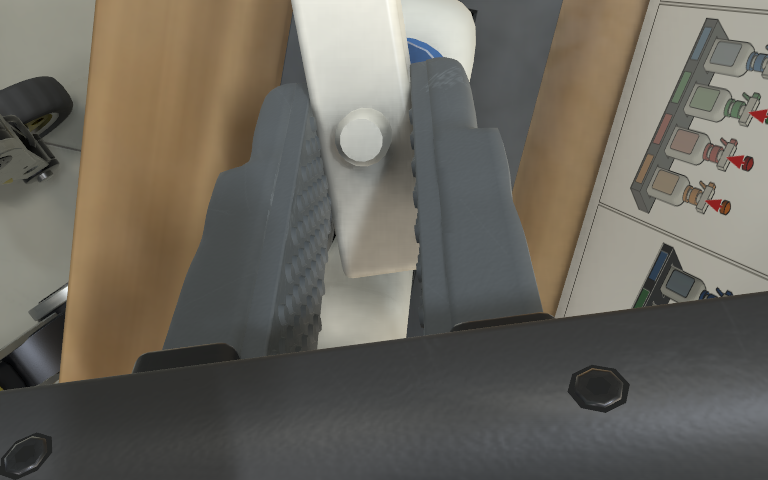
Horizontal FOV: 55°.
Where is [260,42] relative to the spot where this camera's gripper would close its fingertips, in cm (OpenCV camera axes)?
(-6.1, -7.7, 22.9)

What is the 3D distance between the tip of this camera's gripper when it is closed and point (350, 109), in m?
0.01

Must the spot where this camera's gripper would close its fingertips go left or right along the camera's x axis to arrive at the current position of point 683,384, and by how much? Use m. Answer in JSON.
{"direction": "right", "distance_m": 0.027}

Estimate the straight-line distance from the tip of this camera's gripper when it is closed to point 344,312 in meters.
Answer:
0.13

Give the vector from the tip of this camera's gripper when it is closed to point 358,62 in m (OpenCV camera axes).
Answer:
(-0.002, -0.007, -0.017)

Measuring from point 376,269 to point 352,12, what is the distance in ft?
0.16

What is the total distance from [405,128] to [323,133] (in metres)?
0.01

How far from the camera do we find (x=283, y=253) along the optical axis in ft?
0.34

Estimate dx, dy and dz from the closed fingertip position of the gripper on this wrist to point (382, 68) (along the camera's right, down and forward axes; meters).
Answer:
(0.002, -0.005, -0.017)

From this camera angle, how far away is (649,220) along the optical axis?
0.35 m

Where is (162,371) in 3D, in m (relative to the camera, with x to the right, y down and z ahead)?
(-0.021, 0.013, 0.071)

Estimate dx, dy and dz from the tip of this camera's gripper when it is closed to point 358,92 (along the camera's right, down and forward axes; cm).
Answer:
(-0.2, -0.1, -1.5)

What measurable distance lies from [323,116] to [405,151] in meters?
0.02

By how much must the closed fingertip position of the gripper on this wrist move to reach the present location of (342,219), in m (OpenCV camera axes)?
(-0.005, 0.022, -0.009)

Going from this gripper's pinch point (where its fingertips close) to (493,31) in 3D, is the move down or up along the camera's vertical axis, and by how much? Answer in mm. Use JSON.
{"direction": "up", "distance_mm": 70}

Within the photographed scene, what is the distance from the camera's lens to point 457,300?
8.8 cm

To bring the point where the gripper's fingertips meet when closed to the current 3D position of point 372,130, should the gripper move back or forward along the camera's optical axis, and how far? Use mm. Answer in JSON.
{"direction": "back", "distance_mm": 22}

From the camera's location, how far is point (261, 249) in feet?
0.34

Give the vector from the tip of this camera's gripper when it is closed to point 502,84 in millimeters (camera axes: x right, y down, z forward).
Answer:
(58, -47, 191)

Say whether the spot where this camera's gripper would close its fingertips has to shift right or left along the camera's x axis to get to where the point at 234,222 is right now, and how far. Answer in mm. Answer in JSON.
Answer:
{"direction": "left", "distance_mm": 20}
